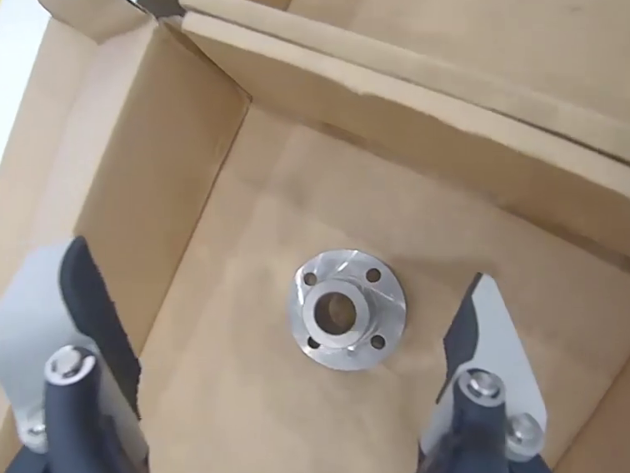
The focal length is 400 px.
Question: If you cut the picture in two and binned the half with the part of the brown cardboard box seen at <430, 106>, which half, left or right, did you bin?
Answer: right

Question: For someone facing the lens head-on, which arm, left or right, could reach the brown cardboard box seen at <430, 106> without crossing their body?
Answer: left

